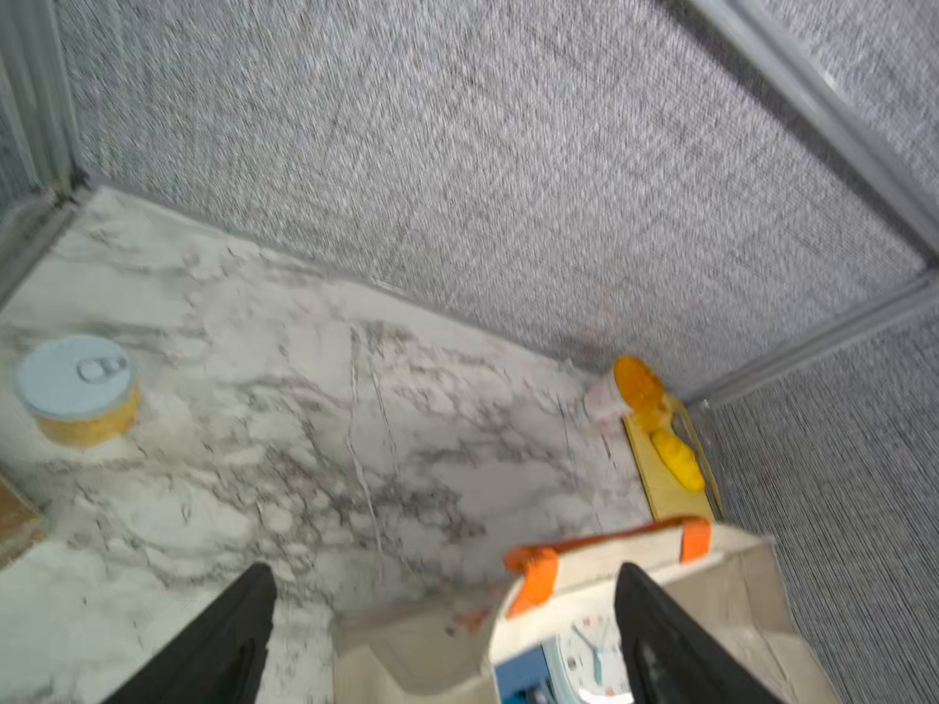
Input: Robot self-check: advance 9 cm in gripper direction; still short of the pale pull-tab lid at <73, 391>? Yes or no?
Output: yes
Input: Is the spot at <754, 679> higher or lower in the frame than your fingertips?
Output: lower
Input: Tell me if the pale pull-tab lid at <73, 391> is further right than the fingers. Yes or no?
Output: no
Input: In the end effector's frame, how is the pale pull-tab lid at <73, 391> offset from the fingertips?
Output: left by 29.5 cm / down by 7.8 cm / forward by 21.1 cm
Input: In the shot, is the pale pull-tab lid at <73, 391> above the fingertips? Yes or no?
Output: yes
